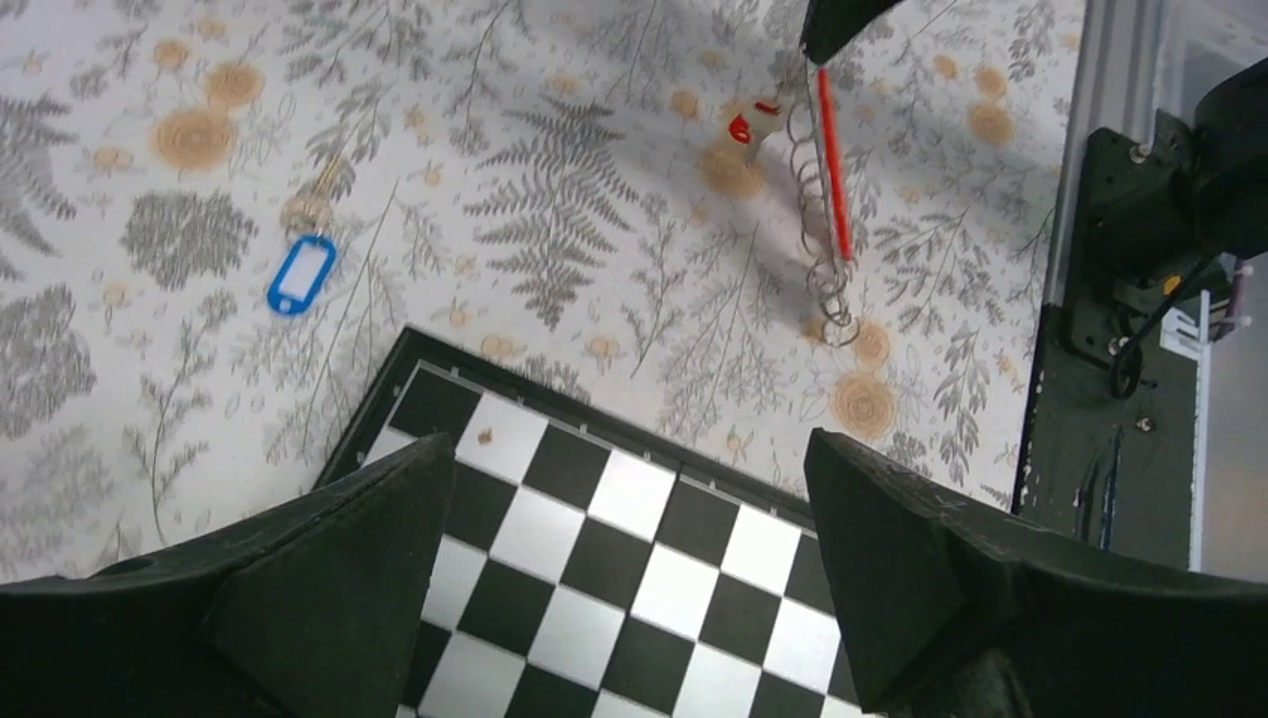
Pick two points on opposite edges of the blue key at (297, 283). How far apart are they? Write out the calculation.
Real span: about 4.9 cm
Endpoints: (279, 316), (324, 236)
Span in the image = sqrt((324 - 279)^2 + (316 - 236)^2) = 92 px
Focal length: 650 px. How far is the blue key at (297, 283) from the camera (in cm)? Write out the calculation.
Depth = focal length * real span / span in the image = 650 * 4.9 / 92 = 34.6 cm
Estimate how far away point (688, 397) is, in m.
0.37
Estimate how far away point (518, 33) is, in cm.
41.7
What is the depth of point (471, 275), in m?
0.36
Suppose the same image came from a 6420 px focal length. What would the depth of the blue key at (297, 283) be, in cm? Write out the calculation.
Depth = focal length * real span / span in the image = 6420 * 4.9 / 92 = 341.9 cm
